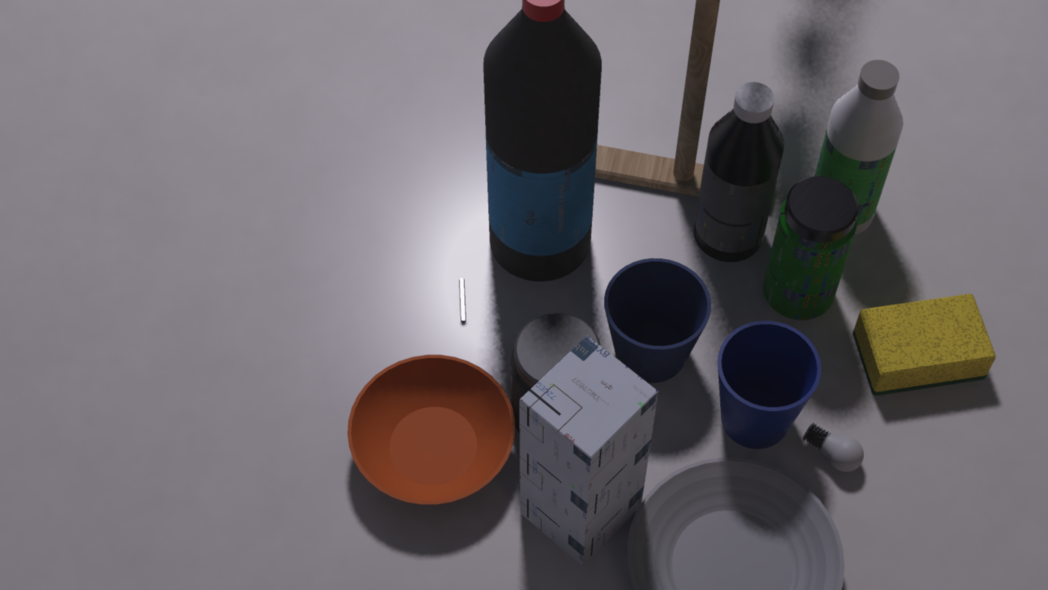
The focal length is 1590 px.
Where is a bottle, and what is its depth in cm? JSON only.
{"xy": [739, 177], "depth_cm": 125.6}
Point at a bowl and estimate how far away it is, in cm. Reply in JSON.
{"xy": [431, 429], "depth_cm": 127.1}
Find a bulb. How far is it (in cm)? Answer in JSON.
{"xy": [836, 448], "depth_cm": 124.0}
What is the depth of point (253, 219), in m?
1.384
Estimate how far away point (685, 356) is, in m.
1.266
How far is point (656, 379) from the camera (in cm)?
129.1
